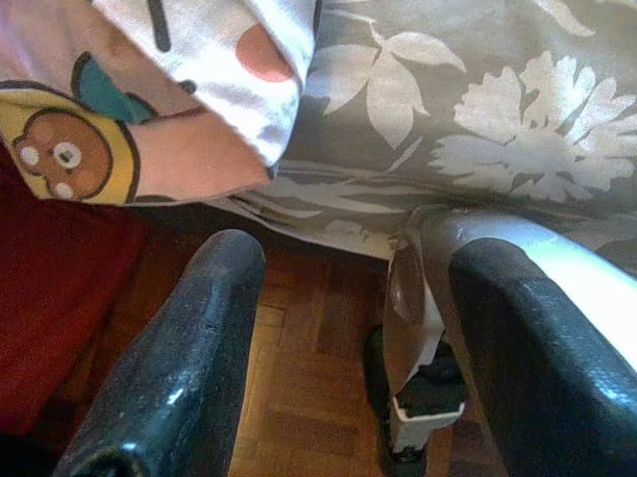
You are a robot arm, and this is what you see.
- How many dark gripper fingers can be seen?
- There are two dark gripper fingers.
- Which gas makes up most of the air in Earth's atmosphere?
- Nitrogen
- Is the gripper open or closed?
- It is open.
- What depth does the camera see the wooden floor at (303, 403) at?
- roughly 23.3 inches
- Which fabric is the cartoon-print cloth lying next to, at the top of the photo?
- It is next to a grey fabric with a white floral pattern.
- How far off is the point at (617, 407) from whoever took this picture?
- roughly 2.1 inches
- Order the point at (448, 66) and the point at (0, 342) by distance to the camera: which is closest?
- the point at (448, 66)
